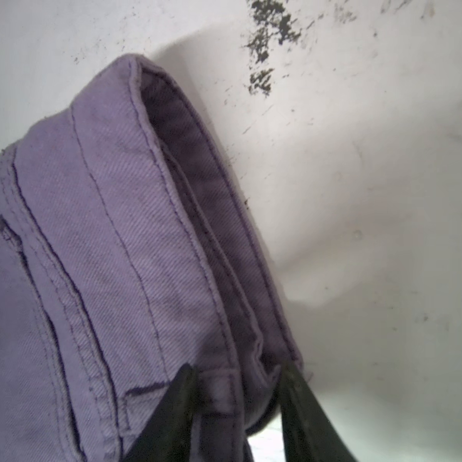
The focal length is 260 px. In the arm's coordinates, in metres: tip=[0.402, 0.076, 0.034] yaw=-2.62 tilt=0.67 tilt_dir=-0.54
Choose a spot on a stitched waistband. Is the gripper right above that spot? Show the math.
Stitched waistband: at (189, 240)
Going straight down, the gripper lands at: (238, 376)
Gap right in the image ≈ -0.014 m
Gap up in the image ≈ 0.046 m
Image right, in the arm's axes = (cos(yaw), sin(yaw)) = (cos(-2.62), sin(-2.62)) = (-0.867, -0.498)
Image up, in the arm's axes = (-sin(yaw), cos(yaw)) = (0.498, -0.867)
Move = gap right · image right + gap up · image up = -0.014 · (-0.867, -0.498) + 0.046 · (0.498, -0.867) = (0.035, -0.033) m
New position = tip + move = (0.402, 0.076) + (0.035, -0.033) = (0.437, 0.043) m
Distance to move = √(0.035² + (-0.033)²) = 0.048 m
Lined up (within 0.02 m)? 0.048 ≥ 0.02, so no
